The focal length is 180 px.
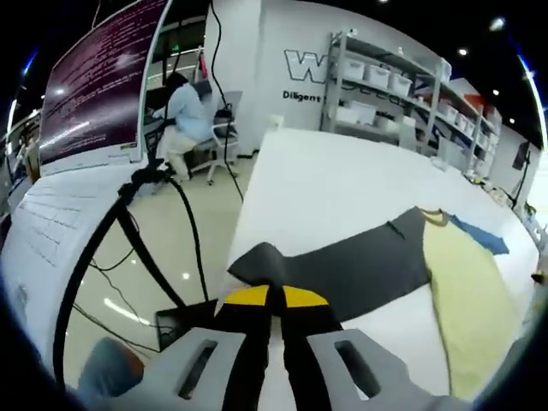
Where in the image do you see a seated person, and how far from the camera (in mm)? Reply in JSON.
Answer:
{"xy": [184, 120], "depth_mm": 1471}

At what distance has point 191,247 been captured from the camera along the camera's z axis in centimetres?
117.4

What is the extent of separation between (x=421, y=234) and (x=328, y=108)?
2.273 metres

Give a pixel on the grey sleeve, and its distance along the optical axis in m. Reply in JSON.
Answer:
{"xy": [342, 265], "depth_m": 0.233}

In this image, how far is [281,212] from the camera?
1.071 ft

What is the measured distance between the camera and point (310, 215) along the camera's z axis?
1.072 ft

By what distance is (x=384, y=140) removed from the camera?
2.294 m

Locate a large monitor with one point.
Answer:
(103, 77)

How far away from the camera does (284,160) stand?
532 millimetres

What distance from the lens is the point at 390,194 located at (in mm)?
417

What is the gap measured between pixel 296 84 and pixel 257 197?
7.845 feet

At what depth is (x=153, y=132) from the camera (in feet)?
4.508

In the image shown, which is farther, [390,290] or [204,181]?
[204,181]

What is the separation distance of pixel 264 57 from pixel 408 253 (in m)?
2.637

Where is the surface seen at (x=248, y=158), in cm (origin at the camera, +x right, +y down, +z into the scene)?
(-40.5, -64.5, 248.5)

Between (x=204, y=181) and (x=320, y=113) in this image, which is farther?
(x=320, y=113)

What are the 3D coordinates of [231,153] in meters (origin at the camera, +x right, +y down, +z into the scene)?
(-0.593, -0.659, 2.239)

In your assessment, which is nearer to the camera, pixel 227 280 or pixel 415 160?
pixel 227 280

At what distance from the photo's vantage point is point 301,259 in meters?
0.240

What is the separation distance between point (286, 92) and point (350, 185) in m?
2.276
